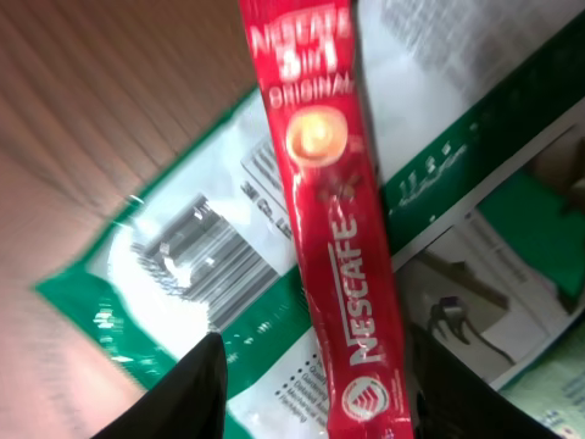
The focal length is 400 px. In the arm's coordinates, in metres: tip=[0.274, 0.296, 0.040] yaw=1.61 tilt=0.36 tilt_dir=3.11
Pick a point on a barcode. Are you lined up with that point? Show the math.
Barcode: at (201, 261)
Spot straight below the gripper: (301, 317)
Error right in the image ≈ -0.032 m
Error up in the image ≈ 0.018 m
Image right, in the arm's axes = (cos(yaw), sin(yaw)) = (cos(1.61), sin(1.61)) = (-0.039, 0.999)
Image up, in the arm's axes = (-sin(yaw), cos(yaw)) = (-0.999, -0.039)
Move = error right × image right + error up × image up = -0.032 × (-0.039, 0.999) + 0.018 × (-0.999, -0.039) = (-0.017, -0.033) m
New position = tip + move = (0.274, 0.296) + (-0.017, -0.033) = (0.257, 0.263) m
Distance to move = √((-0.017)² + (-0.033)²) = 0.037 m
Lined up (within 0.02 m)? 0.037 ≥ 0.02, so no
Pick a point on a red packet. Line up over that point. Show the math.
Red packet: at (299, 29)
Spot straight below the gripper: (301, 317)
Error right in the image ≈ -0.002 m
Error up in the image ≈ 0.087 m
Image right, in the arm's axes = (cos(yaw), sin(yaw)) = (cos(1.61), sin(1.61)) = (-0.039, 0.999)
Image up, in the arm's axes = (-sin(yaw), cos(yaw)) = (-0.999, -0.039)
Move = error right × image right + error up × image up = -0.002 × (-0.039, 0.999) + 0.087 × (-0.999, -0.039) = (-0.087, -0.005) m
New position = tip + move = (0.274, 0.296) + (-0.087, -0.005) = (0.187, 0.291) m
Distance to move = √((-0.087)² + (-0.005)²) = 0.087 m
Lined up already (within 0.02 m)? 0.087 ≥ 0.02, so no
